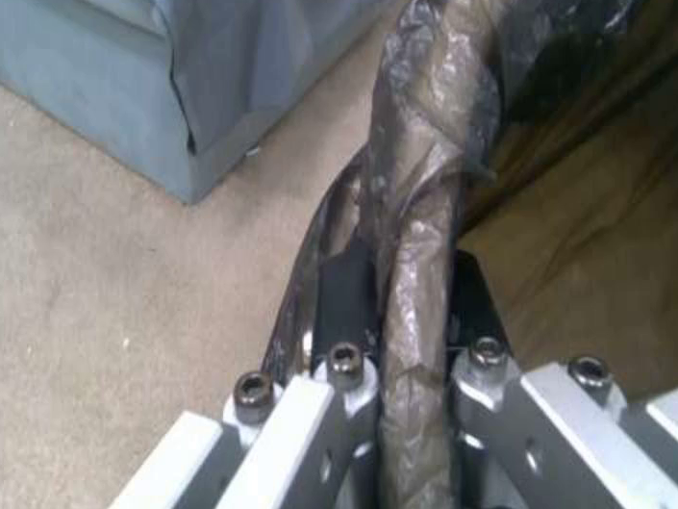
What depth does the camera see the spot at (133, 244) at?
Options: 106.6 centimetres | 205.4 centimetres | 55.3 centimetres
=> 55.3 centimetres
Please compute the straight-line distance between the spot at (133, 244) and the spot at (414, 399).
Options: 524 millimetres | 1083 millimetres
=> 524 millimetres
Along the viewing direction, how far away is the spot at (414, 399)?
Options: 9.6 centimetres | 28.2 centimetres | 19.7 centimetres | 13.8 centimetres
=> 9.6 centimetres
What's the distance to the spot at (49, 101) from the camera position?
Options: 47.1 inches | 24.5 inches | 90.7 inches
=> 24.5 inches
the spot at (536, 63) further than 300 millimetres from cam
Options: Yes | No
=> No
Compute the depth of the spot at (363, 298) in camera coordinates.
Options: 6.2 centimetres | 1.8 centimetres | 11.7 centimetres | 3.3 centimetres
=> 11.7 centimetres
